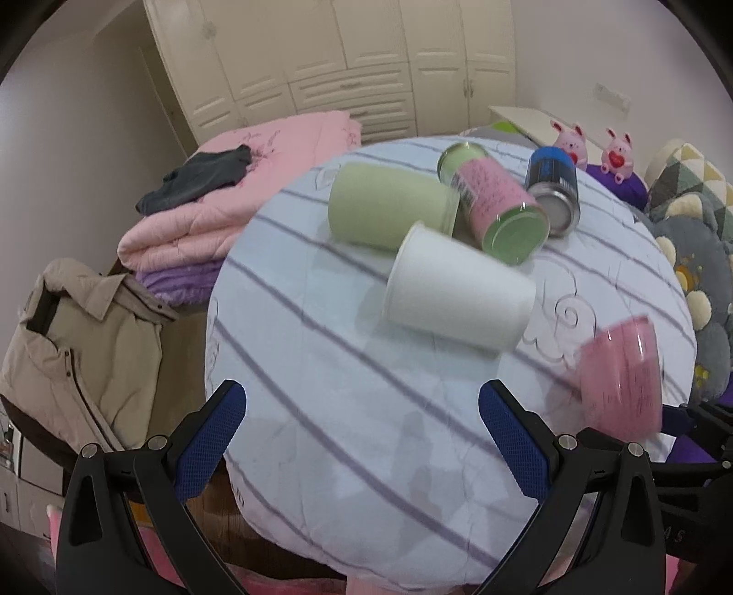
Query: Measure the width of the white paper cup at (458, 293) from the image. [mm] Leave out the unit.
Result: 57
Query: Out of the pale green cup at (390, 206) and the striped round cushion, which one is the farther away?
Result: pale green cup
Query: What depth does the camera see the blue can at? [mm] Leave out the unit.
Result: 196
